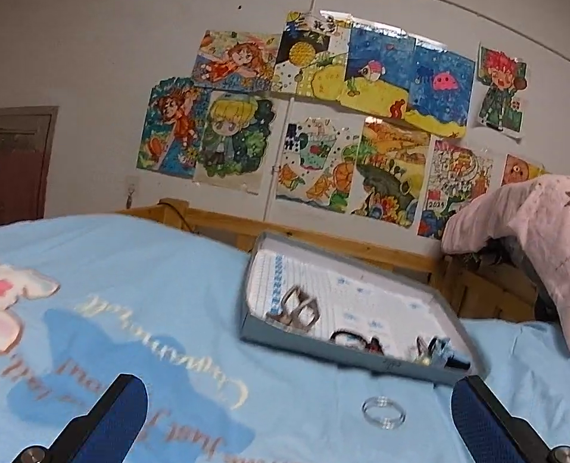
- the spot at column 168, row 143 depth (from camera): 1340 mm
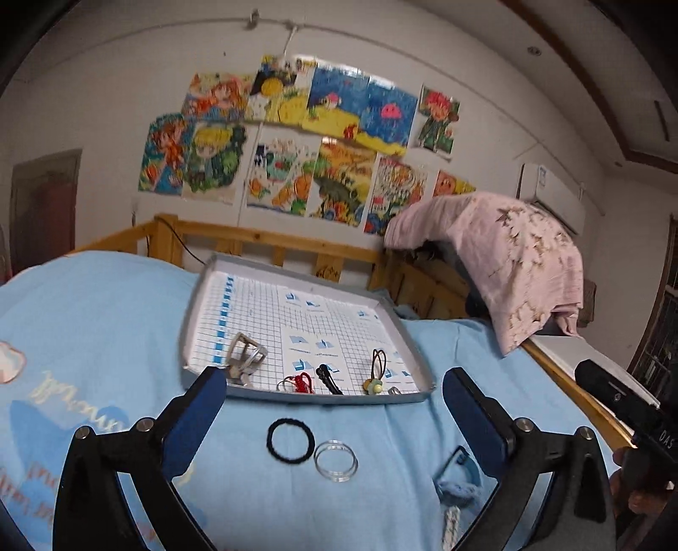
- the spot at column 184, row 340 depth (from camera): 251 mm
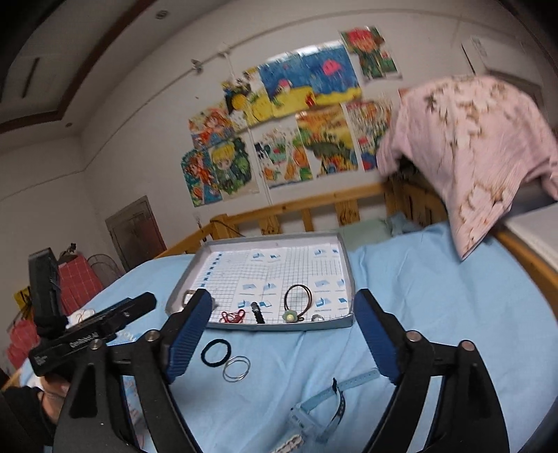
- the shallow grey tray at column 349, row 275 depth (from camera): 376 mm
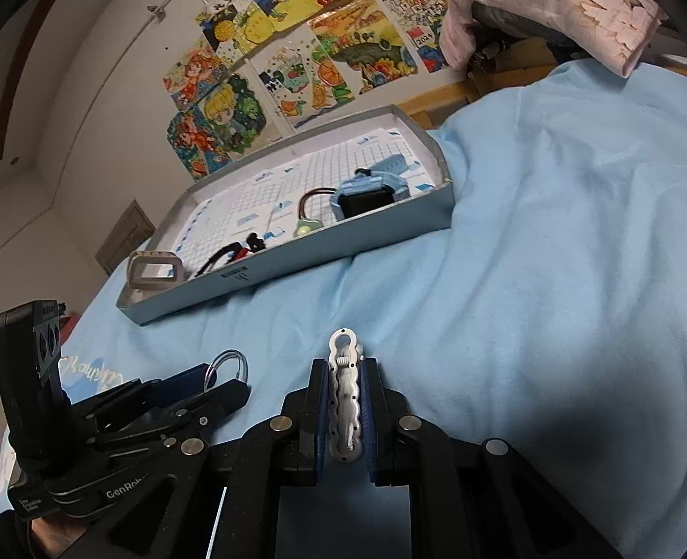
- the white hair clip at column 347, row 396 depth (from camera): 108 mm
